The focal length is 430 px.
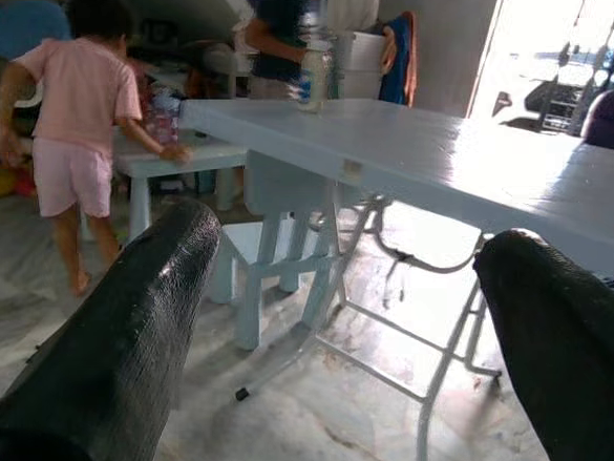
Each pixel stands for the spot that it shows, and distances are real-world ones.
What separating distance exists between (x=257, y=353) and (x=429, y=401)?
52.2 cm

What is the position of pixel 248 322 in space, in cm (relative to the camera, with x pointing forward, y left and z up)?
(122.7, 16.8, -26.4)

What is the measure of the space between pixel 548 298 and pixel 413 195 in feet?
1.627

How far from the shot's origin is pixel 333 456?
986mm

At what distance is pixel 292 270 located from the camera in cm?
122.6

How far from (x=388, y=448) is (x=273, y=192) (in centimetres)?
67.7

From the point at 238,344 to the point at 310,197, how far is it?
496mm

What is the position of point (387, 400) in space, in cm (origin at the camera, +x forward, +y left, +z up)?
(115.6, -21.9, -46.0)

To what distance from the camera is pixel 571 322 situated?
71mm

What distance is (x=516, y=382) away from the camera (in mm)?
90

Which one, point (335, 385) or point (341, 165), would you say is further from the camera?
point (335, 385)

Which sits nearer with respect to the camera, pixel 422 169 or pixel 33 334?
pixel 422 169

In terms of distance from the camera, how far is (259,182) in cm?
102.2

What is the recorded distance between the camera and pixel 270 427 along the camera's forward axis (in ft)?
3.389

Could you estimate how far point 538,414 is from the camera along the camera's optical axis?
3.17 inches

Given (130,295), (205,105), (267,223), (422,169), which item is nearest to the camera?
(130,295)

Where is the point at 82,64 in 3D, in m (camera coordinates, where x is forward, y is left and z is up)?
(1.171, 0.613, 0.453)

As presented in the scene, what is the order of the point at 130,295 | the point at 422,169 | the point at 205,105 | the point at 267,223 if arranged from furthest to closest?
the point at 267,223
the point at 205,105
the point at 422,169
the point at 130,295

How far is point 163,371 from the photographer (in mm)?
67

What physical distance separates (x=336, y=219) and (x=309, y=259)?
18.1 cm

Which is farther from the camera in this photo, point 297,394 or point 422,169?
point 297,394

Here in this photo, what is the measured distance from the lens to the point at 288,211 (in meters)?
1.108

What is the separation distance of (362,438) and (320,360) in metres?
0.274
